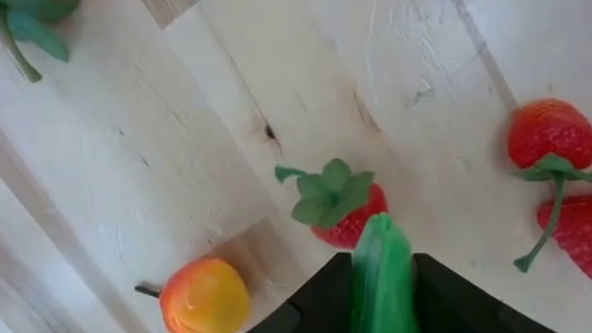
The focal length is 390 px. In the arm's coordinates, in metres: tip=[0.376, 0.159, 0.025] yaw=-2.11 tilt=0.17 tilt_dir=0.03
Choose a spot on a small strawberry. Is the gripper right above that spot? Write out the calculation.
Small strawberry: at (341, 197)
Where the gripper would land: (384, 270)
Offset right in the image ~ -0.013 m
Offset up in the image ~ 0.016 m
Image right, in the arm's axes = (cos(yaw), sin(yaw)) = (cos(-2.11), sin(-2.11)) = (-0.513, -0.858)
Image up, in the arm's axes = (-sin(yaw), cos(yaw)) = (0.858, -0.513)
Move = offset right * image right + offset up * image up = -0.013 * (-0.513, -0.858) + 0.016 * (0.858, -0.513) = (0.020, 0.003) m
Goal = tip + move = (0.376, 0.159) + (0.020, 0.003) = (0.396, 0.162) m
Length of the move = sqrt(0.020**2 + 0.003**2) = 0.02022 m
Lined up (within 0.02 m)? 0.02022 >= 0.02, so no
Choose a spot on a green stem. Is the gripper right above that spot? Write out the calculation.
Green stem: at (32, 76)
Where the gripper would land: (384, 270)
Offset right in the image ~ -0.114 m
Offset up in the image ~ 0.054 m
Image right, in the arm's axes = (cos(yaw), sin(yaw)) = (cos(-2.11), sin(-2.11)) = (-0.513, -0.858)
Image up, in the arm's axes = (-sin(yaw), cos(yaw)) = (0.858, -0.513)
Move = offset right * image right + offset up * image up = -0.114 * (-0.513, -0.858) + 0.054 * (0.858, -0.513) = (0.105, 0.070) m
Goal = tip + move = (0.376, 0.159) + (0.105, 0.070) = (0.481, 0.229) m
Length of the move = sqrt(0.105**2 + 0.070**2) = 0.126 m
Lined up (within 0.02 m)? 0.126 >= 0.02, so no
